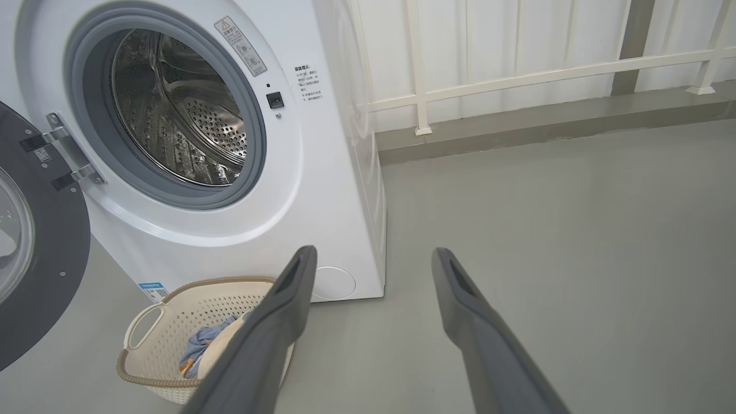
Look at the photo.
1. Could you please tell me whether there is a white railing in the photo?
Yes, there is.
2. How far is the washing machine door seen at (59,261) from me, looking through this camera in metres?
0.452 m
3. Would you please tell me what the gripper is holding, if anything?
The gripper doesn't appear to be holding anything, as its two fingers are open with only floor visible between them.
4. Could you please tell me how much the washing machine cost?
I'm sorry, but the photo can't tell me the washing machine's price.
